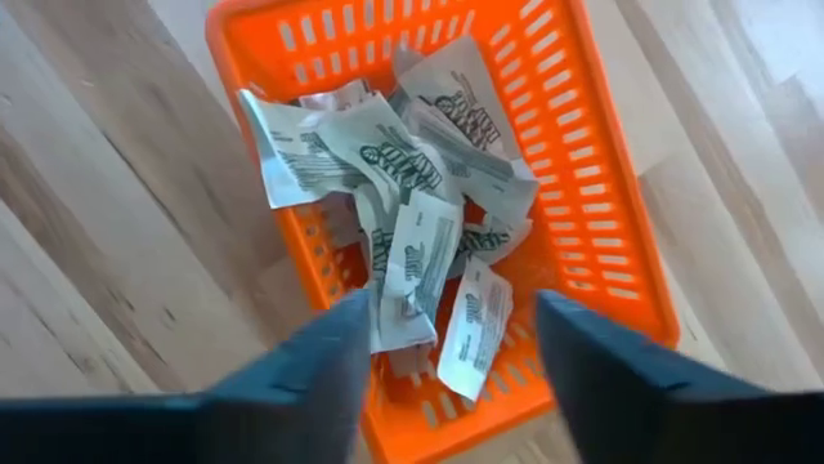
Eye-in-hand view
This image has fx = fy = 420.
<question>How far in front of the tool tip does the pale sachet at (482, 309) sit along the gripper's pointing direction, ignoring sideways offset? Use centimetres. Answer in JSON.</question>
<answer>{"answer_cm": 4.9}</answer>
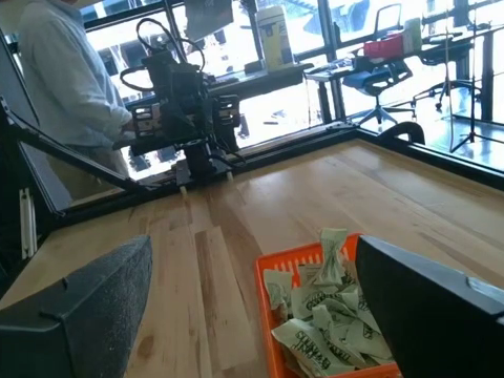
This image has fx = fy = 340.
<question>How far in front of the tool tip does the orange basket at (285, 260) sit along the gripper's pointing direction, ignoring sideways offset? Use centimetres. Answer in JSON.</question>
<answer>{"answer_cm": 20.4}</answer>
